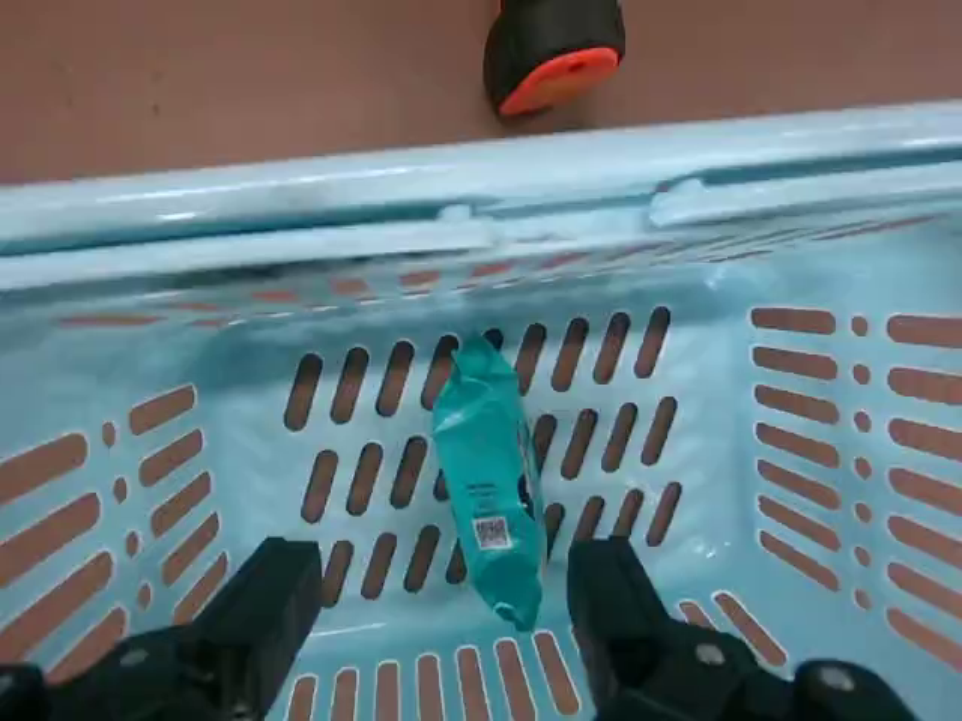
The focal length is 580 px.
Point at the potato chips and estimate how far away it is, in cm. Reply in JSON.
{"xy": [490, 503], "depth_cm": 25.0}
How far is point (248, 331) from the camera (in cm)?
26.7
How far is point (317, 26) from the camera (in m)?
0.254
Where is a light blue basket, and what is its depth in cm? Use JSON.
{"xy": [450, 179], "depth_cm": 9.9}
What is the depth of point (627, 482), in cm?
30.7
